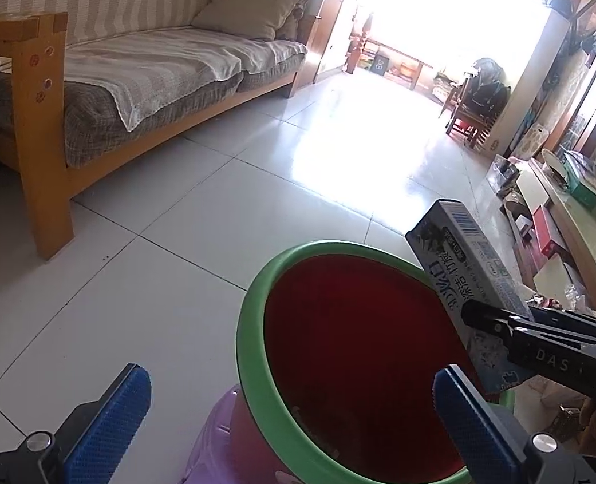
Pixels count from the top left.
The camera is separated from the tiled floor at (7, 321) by 22.6 inches.
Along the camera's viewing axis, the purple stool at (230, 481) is 13.9 inches out.
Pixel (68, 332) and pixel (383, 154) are 69.8 inches apart.
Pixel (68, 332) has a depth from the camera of 24.6 inches.
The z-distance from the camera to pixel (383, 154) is 76.0 inches.
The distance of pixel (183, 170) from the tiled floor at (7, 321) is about 31.1 inches.
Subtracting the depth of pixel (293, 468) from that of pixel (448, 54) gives 144.6 inches.
